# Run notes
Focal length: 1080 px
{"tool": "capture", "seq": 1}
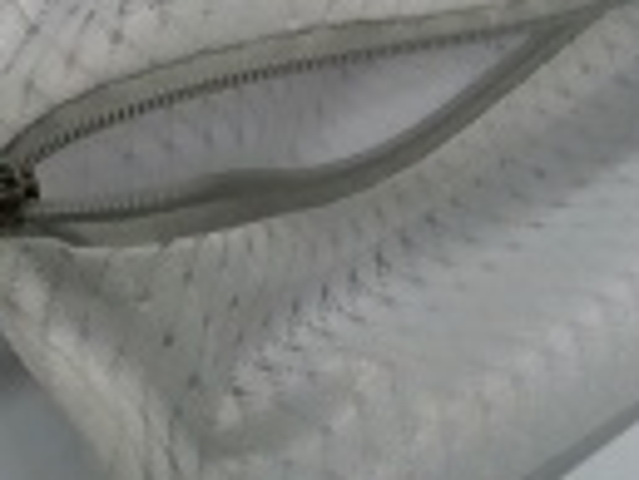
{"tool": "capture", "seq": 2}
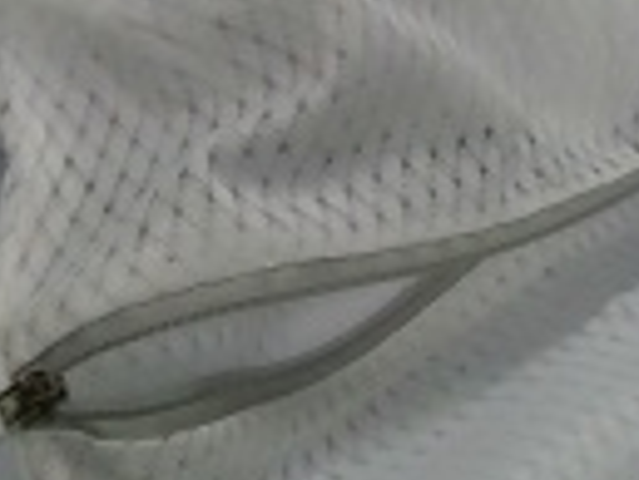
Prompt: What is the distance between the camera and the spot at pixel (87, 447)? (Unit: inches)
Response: 6.9 inches

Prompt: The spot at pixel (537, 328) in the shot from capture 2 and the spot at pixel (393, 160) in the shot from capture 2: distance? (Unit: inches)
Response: 2.4 inches

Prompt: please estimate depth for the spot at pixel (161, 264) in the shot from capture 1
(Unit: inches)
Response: 5.7 inches

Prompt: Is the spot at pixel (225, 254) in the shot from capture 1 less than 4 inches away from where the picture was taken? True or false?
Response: false

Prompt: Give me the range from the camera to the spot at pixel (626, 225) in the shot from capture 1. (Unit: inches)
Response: 7.2 inches

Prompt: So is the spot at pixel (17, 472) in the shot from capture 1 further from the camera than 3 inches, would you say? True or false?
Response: true

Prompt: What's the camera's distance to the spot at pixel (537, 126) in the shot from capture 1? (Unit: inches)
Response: 7.7 inches

